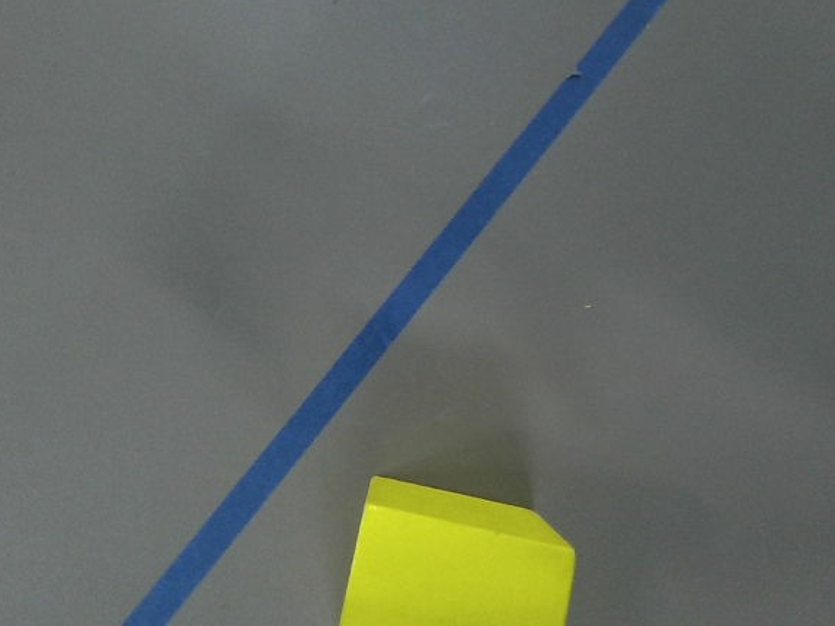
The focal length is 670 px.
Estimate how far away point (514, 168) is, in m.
0.223
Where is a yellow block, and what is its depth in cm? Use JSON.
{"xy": [444, 559], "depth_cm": 16.0}
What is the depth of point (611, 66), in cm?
22.9
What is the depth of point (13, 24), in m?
0.228
